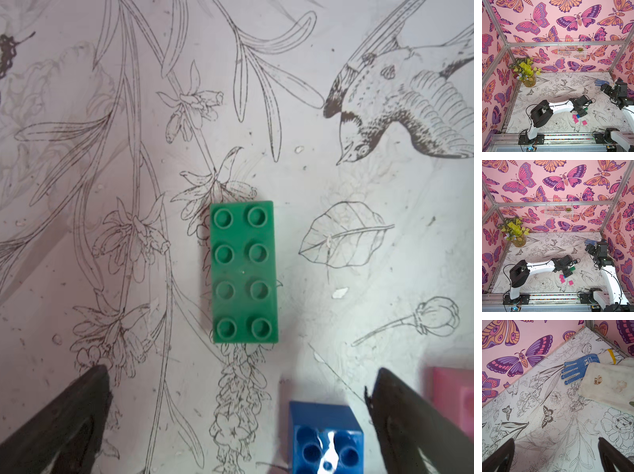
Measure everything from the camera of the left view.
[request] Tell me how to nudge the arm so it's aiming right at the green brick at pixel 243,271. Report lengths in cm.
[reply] 0.1 right, 1.5 up
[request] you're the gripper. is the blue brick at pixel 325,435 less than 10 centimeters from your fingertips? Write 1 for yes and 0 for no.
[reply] 1
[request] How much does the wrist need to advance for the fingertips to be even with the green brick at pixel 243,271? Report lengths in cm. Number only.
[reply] 4.3
